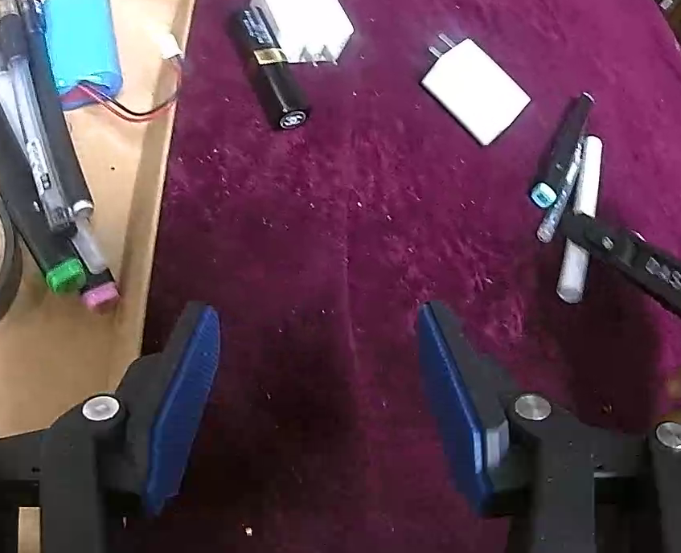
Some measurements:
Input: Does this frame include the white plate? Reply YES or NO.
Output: NO
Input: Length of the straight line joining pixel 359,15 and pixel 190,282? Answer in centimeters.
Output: It's about 20.8 cm.
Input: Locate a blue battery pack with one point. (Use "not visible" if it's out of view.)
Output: 84,43
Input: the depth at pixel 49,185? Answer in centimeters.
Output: It's about 14.0 cm away.
